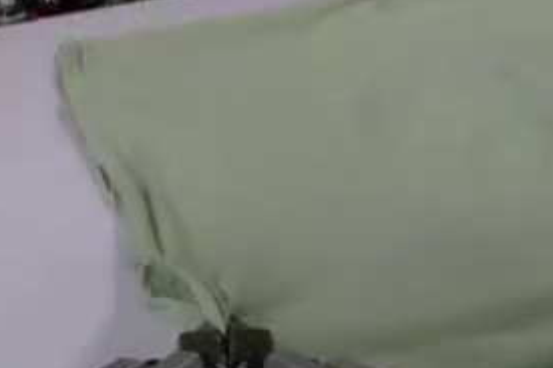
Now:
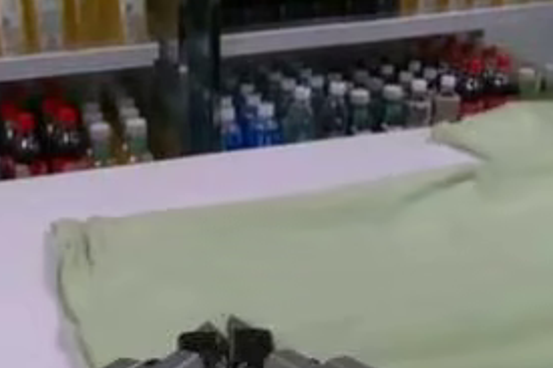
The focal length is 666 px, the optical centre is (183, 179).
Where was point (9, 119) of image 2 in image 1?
out of view
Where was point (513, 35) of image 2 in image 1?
out of view
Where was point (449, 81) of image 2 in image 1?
out of view
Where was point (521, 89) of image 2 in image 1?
out of view
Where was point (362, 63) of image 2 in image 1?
out of view
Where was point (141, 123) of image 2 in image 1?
out of view
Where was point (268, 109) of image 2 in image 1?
out of view
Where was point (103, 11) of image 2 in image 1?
out of view
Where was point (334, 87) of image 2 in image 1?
out of view
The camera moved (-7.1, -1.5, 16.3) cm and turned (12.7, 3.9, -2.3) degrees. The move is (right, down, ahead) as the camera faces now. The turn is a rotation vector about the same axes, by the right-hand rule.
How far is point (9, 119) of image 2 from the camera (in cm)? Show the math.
Match in image 1: out of view, so can't triangulate
Estimated depth ≈ 122.5 cm
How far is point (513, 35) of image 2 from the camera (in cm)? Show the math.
Match in image 1: out of view, so can't triangulate
Estimated depth ≈ 168.1 cm
